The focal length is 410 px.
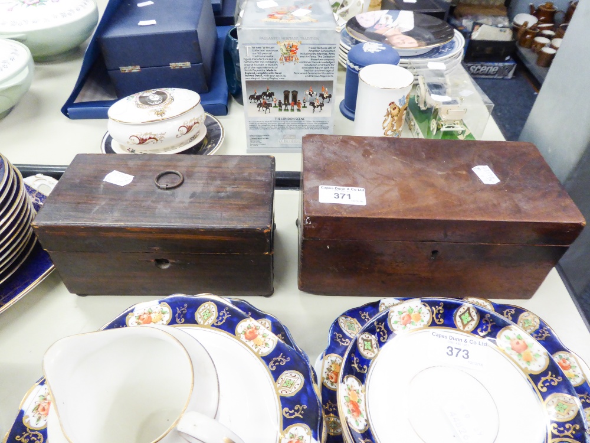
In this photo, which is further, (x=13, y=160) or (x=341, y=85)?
(x=341, y=85)

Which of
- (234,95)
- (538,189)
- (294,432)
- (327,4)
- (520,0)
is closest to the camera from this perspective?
(294,432)

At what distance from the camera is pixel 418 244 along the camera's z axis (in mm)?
538

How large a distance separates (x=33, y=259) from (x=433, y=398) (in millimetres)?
586

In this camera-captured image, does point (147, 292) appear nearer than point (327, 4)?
Yes

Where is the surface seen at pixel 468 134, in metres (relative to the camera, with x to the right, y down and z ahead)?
(0.34, -0.17, 0.80)

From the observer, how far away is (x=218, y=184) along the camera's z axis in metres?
0.57

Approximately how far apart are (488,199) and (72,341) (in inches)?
19.5

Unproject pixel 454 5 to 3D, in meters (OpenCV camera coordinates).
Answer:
(0.87, -1.19, 2.25)

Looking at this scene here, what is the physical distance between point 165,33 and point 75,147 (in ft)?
0.98

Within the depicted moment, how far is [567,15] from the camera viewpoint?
222 cm

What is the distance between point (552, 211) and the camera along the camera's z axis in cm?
52

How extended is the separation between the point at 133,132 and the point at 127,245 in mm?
267

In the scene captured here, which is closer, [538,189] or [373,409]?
[373,409]

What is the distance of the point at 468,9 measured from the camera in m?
2.23

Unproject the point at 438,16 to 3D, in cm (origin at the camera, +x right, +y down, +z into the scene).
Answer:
(43, -62, 124)

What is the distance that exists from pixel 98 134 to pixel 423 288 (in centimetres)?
73

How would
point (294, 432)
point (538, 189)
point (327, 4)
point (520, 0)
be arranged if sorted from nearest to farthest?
point (294, 432) → point (538, 189) → point (327, 4) → point (520, 0)

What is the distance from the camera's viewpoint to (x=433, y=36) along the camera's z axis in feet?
3.08

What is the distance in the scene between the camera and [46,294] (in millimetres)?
621

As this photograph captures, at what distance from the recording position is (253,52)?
0.70m

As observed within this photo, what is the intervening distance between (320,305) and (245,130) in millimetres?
440

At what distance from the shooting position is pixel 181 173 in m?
0.58
